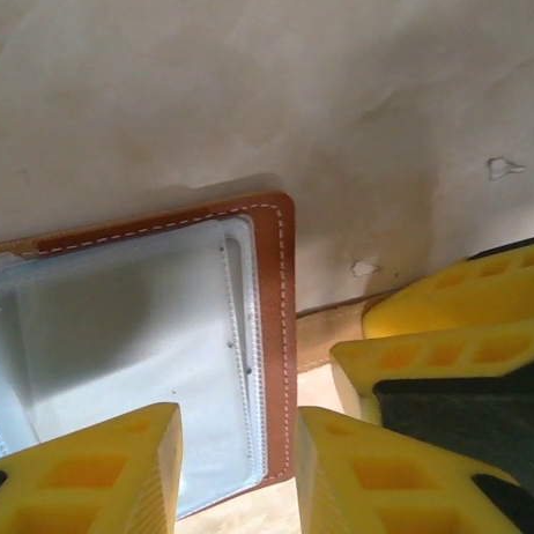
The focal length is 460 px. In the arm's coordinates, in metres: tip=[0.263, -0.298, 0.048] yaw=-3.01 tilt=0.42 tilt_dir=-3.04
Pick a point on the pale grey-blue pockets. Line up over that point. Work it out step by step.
Pale grey-blue pockets: at (116, 338)
Going straight down, the gripper lands at: (201, 359)
Error right in the picture ≈ -0.020 m
Error up in the picture ≈ 0.012 m
Picture right, in the arm's axes = (cos(yaw), sin(yaw)) = (cos(-3.01), sin(-3.01)) = (-0.991, -0.131)
Picture up, in the arm's axes = (-sin(yaw), cos(yaw)) = (0.131, -0.991)
Move = error right × picture right + error up × picture up = -0.020 × (-0.991, -0.131) + 0.012 × (0.131, -0.991) = (0.021, -0.009) m
Target = tip + move = (0.263, -0.298) + (0.021, -0.009) = (0.284, -0.307) m
Length of the move = √(0.021² + (-0.009)²) = 0.023 m
Already lined up (within 0.02 m)? 0.023 ≥ 0.02, so no
